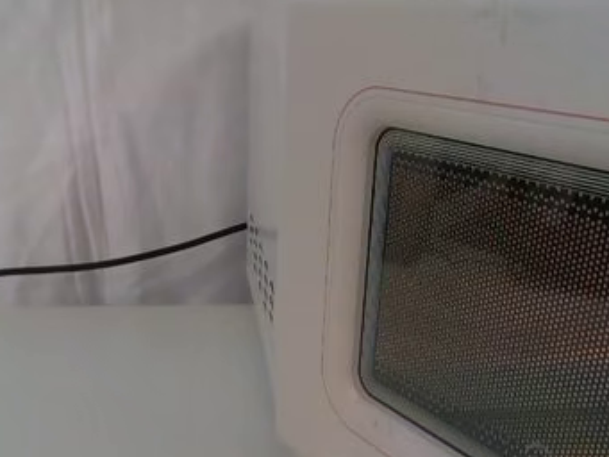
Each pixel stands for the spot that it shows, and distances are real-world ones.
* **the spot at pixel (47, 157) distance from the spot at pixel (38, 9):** 0.123 m.
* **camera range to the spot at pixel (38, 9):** 0.607 m.
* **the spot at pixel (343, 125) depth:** 0.318 m.
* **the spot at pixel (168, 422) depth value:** 0.438 m.
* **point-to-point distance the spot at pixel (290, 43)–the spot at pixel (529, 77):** 0.134 m.
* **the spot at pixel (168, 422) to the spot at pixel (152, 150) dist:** 0.289 m.
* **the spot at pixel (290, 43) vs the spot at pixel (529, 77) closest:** The spot at pixel (529, 77).
